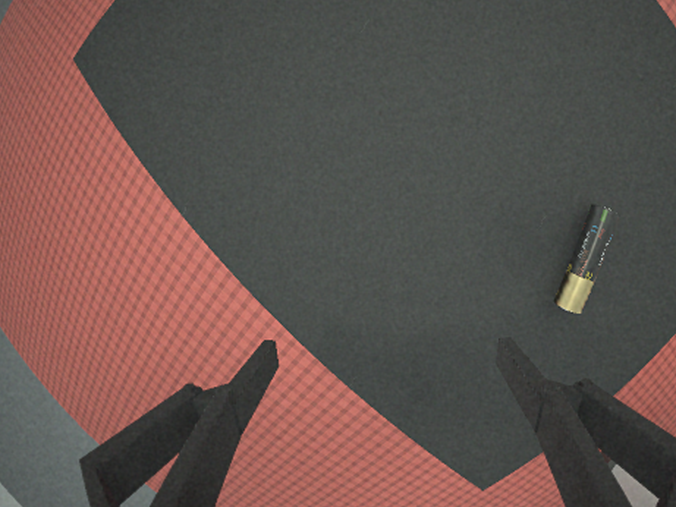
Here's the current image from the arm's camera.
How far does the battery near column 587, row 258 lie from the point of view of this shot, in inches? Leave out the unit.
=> 7.1
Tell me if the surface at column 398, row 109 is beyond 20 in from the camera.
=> No
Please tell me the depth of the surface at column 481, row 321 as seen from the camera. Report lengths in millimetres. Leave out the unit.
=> 218
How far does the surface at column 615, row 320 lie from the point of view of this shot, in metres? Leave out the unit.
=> 0.203
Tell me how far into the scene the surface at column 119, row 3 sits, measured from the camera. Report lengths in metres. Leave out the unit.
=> 0.205
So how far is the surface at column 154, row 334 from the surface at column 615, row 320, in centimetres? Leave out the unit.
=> 35.9
